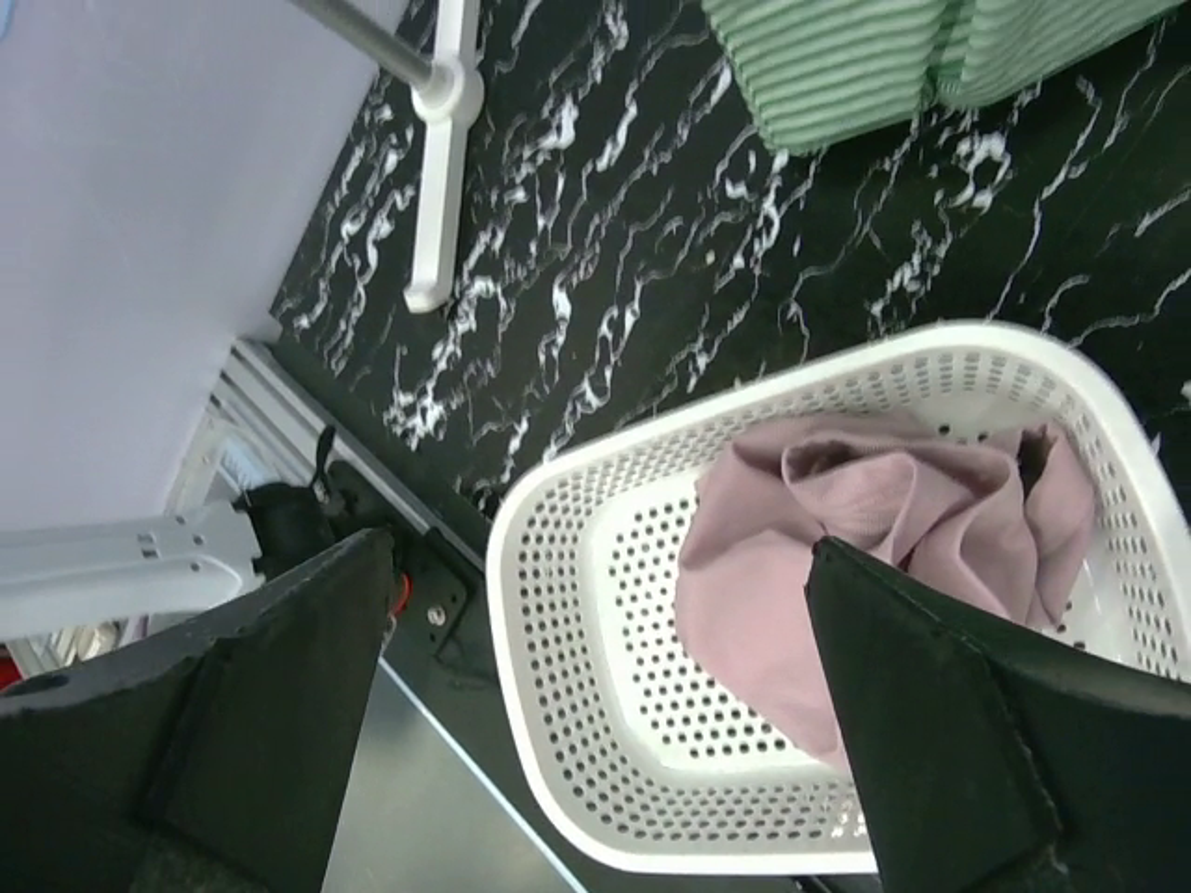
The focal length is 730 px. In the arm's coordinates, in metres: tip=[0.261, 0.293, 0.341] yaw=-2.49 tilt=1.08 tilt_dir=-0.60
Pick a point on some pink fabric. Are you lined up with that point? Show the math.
Pink fabric: at (927, 503)
Where the gripper would land if lowered straight down: (884, 542)
Error right in the image: about 0.035 m
Error up in the image: about 0.019 m
Image right, in the arm's axes = (cos(yaw), sin(yaw)) = (cos(-2.49), sin(-2.49)) = (-0.795, -0.606)
Image up, in the arm's axes = (-sin(yaw), cos(yaw)) = (0.606, -0.795)
Move = error right * image right + error up * image up = 0.035 * (-0.795, -0.606) + 0.019 * (0.606, -0.795) = (-0.016, -0.036) m
New position = tip + move = (0.261, 0.293) + (-0.016, -0.036) = (0.245, 0.257) m
Distance to move = sqrt((-0.016)^2 + (-0.036)^2) = 0.039 m
Lined up (within 0.02 m)? 0.039 >= 0.02, so no
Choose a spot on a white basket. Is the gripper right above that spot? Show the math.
White basket: at (655, 771)
Where the gripper would land if lowered straight down: (884, 542)
Error right in the image: about -0.150 m
Error up in the image: about -0.149 m
Image right, in the arm's axes = (cos(yaw), sin(yaw)) = (cos(-2.49), sin(-2.49)) = (-0.795, -0.606)
Image up, in the arm's axes = (-sin(yaw), cos(yaw)) = (0.606, -0.795)
Move = error right * image right + error up * image up = -0.150 * (-0.795, -0.606) + (-0.149) * (0.606, -0.795) = (0.029, 0.209) m
New position = tip + move = (0.261, 0.293) + (0.029, 0.209) = (0.290, 0.502) m
Distance to move = sqrt(0.029^2 + 0.209^2) = 0.211 m
Lined up (within 0.02 m)? 0.211 >= 0.02, so no
